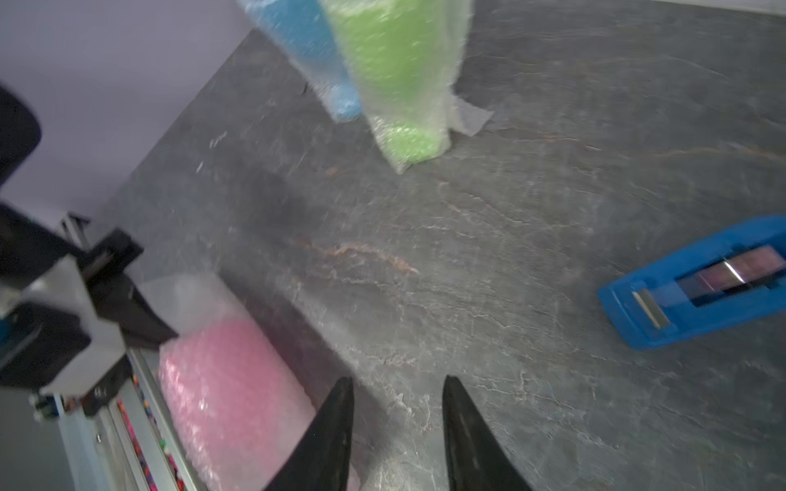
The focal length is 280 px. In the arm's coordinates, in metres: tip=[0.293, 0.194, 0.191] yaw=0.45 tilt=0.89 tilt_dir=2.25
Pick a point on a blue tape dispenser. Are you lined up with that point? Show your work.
Blue tape dispenser: pixel (696, 285)
Where the gripper would land if lowered straight down: (447, 375)
Error right in the image: about 0.184 m
Error up in the image: about 0.060 m
Image right, in the arm's axes = (cos(yaw), sin(yaw)) = (cos(0.45), sin(0.45)) = (0.900, 0.435)
Image up, in the arm's axes = (-sin(yaw), cos(yaw)) = (-0.435, 0.900)
Move = error right * image right + error up * image up = 0.184 * (0.900, 0.435) + 0.060 * (-0.435, 0.900) = (0.140, 0.134) m
Goal = tip + move = (0.293, 0.194) + (0.140, 0.134) = (0.433, 0.328) m
Distance to move = sqrt(0.140^2 + 0.134^2) = 0.194 m
Lined up (within 0.02 m)? 0.194 >= 0.02, so no
